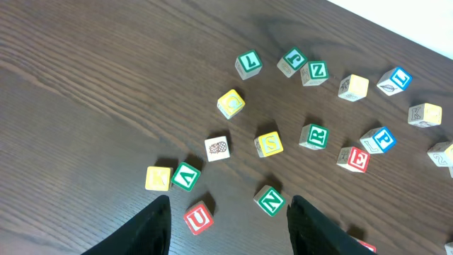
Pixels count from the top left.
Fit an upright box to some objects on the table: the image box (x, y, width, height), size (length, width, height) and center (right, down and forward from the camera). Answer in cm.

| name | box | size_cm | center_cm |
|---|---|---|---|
| yellow letter cube | [254, 132, 29, 25] | [3.3, 3.0, 3.1] | [6.0, 2.7, 34.1] |
| green letter cube | [299, 124, 30, 26] | [3.3, 3.3, 3.1] | [13.1, 1.6, 34.9] |
| red letter cube | [337, 147, 33, 26] | [3.4, 3.2, 3.1] | [19.1, 5.0, 34.9] |
| green letter cube | [235, 50, 28, 30] | [3.3, 3.3, 3.2] | [3.3, -9.4, 35.9] |
| white cube | [360, 127, 37, 27] | [3.6, 3.4, 3.1] | [23.5, 2.1, 35.8] |
| green letter cube | [300, 61, 29, 25] | [3.3, 3.2, 3.2] | [13.9, -8.4, 36.7] |
| green letter cube | [277, 47, 31, 31] | [3.3, 3.1, 3.1] | [10.3, -10.1, 36.7] |
| yellow letter cube | [338, 74, 31, 28] | [3.4, 3.3, 3.1] | [20.2, -6.1, 36.9] |
| yellow letter cube | [408, 103, 34, 25] | [3.3, 3.1, 3.1] | [32.3, -1.8, 37.2] |
| white cube | [377, 67, 36, 29] | [3.6, 3.3, 3.1] | [27.6, -7.6, 37.8] |

